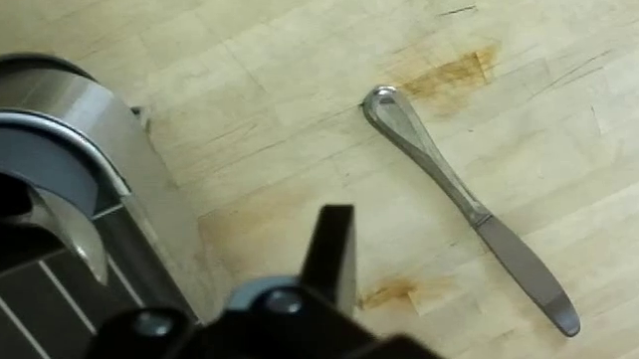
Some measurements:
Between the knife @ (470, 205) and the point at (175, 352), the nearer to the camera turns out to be the point at (175, 352).
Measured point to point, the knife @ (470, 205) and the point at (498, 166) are 3.2 centimetres apart.
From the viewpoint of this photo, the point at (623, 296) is 53.0 centimetres away.
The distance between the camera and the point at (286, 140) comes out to 45.5 centimetres.
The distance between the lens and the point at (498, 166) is 47.7 centimetres.
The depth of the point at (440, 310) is 51.7 centimetres.
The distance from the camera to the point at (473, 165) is 47.4 centimetres.
